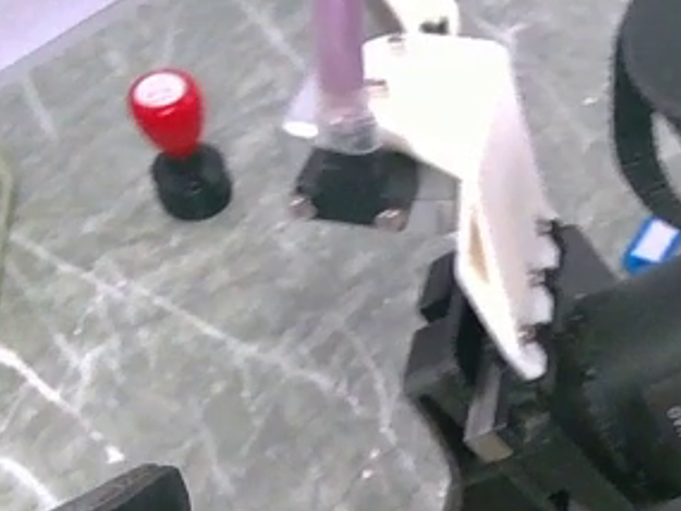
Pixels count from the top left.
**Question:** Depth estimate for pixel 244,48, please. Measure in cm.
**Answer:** Around 61.3 cm

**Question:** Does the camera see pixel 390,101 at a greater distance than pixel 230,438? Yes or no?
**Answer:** No

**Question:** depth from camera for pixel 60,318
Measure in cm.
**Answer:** Around 49.4 cm

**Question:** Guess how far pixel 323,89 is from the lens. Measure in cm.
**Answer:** Around 19.2 cm

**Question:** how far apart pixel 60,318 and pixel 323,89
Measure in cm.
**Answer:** Around 33.8 cm

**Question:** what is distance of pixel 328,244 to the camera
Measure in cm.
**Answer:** Around 50.8 cm

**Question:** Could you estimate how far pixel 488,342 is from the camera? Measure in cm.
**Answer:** Around 21.8 cm

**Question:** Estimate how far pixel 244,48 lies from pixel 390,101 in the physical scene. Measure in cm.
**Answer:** Around 43.4 cm

